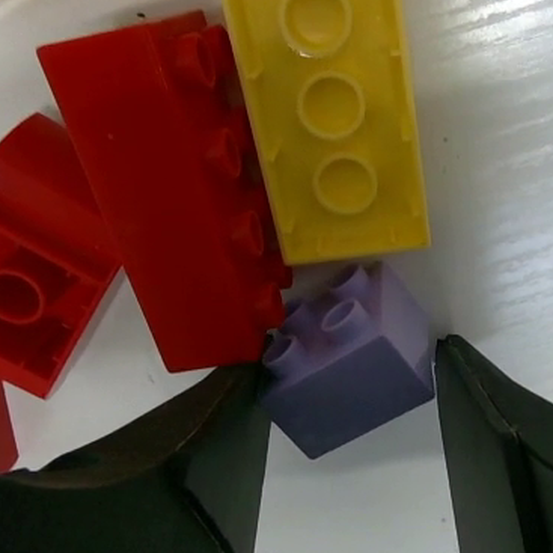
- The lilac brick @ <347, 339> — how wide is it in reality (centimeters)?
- That'd be about 4.2 cm.
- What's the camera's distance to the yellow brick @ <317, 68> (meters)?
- Around 0.109 m.
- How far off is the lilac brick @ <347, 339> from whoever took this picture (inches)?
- I'd estimate 4.7 in.
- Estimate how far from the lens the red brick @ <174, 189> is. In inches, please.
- It's about 4.0 in away.
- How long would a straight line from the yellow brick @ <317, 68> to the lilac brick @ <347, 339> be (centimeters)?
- About 5.3 cm apart.
